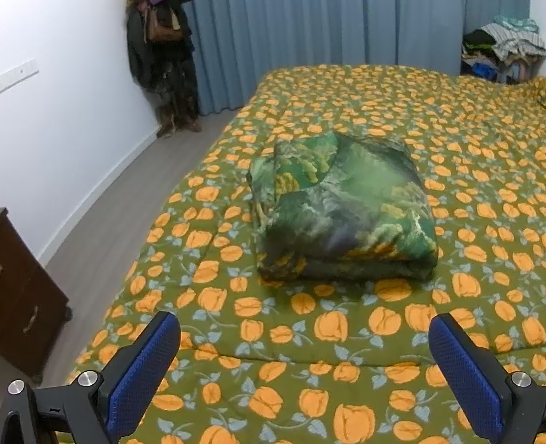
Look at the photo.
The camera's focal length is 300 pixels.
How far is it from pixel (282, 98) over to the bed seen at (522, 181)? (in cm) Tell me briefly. Approximately 83.4cm.
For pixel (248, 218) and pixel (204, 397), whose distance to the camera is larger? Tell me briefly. It's pixel (248, 218).
